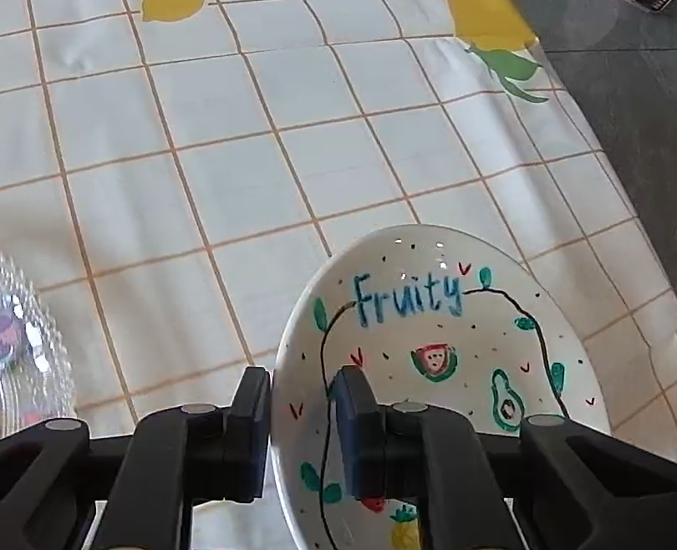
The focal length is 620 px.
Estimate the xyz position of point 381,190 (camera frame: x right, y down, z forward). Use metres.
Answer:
(0.020, -0.039, 0.290)

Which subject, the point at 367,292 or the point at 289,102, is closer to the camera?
the point at 367,292

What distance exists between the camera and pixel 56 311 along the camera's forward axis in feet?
0.717

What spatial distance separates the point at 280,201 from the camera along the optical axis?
0.886ft

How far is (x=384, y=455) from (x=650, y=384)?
252 mm

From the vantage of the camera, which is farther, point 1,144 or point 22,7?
point 22,7

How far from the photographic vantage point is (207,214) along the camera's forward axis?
10.08 inches

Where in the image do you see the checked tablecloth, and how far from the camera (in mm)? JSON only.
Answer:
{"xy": [183, 145], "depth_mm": 264}

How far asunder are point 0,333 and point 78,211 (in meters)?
0.060

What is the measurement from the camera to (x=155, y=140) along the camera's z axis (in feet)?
0.857

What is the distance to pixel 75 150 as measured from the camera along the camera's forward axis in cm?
24.6

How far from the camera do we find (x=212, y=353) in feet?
0.766

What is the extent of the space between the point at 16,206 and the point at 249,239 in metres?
0.099

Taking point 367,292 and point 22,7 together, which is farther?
point 22,7

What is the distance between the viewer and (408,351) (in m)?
0.197

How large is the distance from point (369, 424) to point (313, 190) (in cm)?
18.1

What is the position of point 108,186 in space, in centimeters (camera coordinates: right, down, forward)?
(-9.5, -3.6, 24.5)

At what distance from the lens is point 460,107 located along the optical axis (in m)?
0.330
